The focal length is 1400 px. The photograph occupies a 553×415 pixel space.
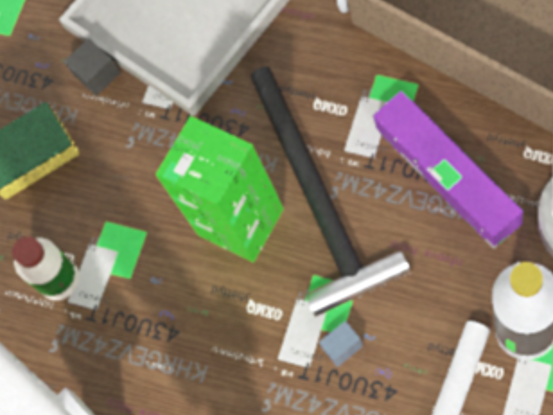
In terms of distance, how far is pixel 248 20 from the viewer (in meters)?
1.60

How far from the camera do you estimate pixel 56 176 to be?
1.58 metres

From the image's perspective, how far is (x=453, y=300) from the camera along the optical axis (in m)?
1.46

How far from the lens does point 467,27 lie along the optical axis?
1555 millimetres

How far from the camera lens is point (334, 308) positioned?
1.47 meters

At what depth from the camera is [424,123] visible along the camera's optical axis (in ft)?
4.87

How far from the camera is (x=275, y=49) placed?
1.59 metres

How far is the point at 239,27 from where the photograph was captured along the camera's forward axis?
1602mm

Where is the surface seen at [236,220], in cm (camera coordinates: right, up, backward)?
(-4.0, -1.2, -139.9)

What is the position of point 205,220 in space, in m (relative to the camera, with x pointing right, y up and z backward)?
(-0.072, -0.013, -1.431)

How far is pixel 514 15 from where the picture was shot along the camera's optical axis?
1551 mm
